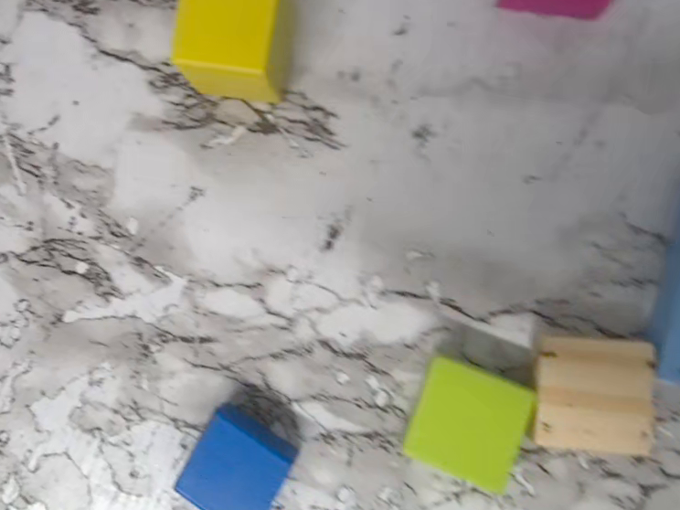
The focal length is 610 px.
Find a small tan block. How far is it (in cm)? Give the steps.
Pixel: (595, 395)
Edge pixels: (590, 453), (596, 339)
Span in the image = √((596 − 590)² + (453 − 339)²) = 114 px
Real span ≈ 3.0 cm
Depth = focal length × real span / span in the image = 610 × 3.0 / 114 = 16.1 cm
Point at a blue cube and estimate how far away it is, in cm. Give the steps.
Pixel: (234, 470)
Edge pixels: (197, 445), (276, 496)
Span in the image = √((276 − 197)² + (496 − 445)²) = 94 px
Real span ≈ 2.9 cm
Depth = focal length × real span / span in the image = 610 × 2.9 / 94 = 18.8 cm
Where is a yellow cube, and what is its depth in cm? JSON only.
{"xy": [229, 26], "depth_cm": 17.7}
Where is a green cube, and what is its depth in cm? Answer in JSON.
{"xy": [470, 422], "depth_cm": 17.7}
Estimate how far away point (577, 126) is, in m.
0.185
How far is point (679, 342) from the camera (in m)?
0.167
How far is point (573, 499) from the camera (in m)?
0.186
